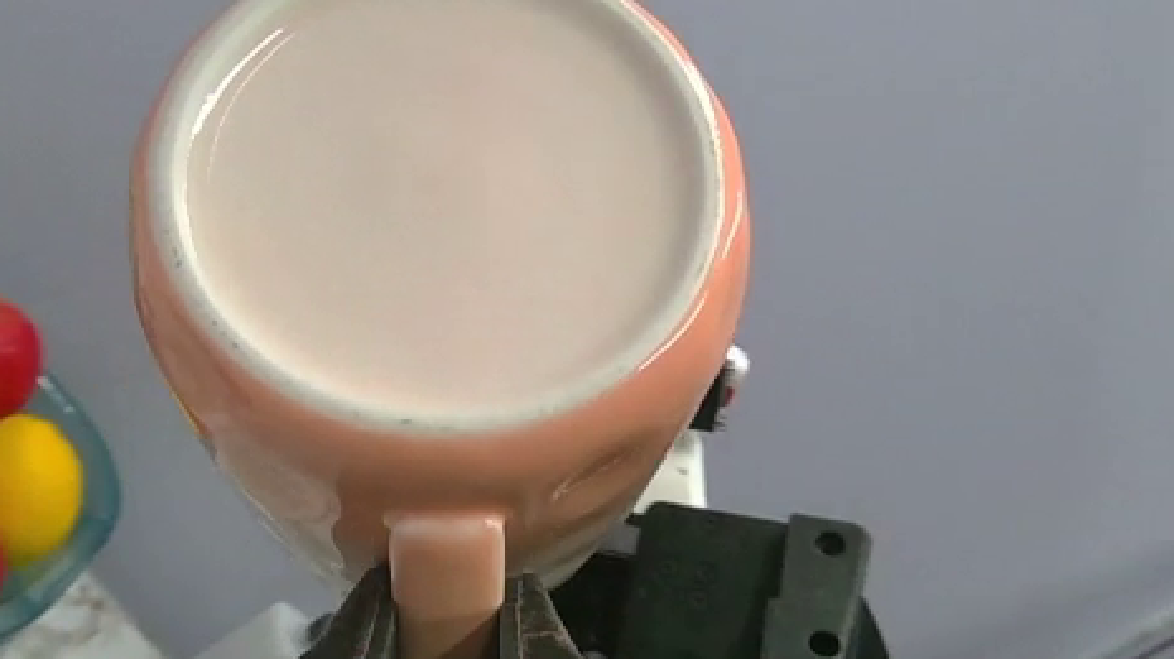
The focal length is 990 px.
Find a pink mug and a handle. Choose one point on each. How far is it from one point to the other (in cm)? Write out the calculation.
Pink mug: at (445, 220), depth: about 12.3 cm
Handle: at (445, 554), depth: about 12.4 cm
Gap in the image plane: about 4.2 cm
Depth gap = 12.4 - 12.3 = 0.1 cm
Total distance = sqrt(gap in the image plane^2 + depth gap^2) = sqrt(4.2^2 + 0.1^2) = 4.2 cm
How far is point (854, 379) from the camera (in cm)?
67.2
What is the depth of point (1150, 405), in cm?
66.3
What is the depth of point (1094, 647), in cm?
72.8
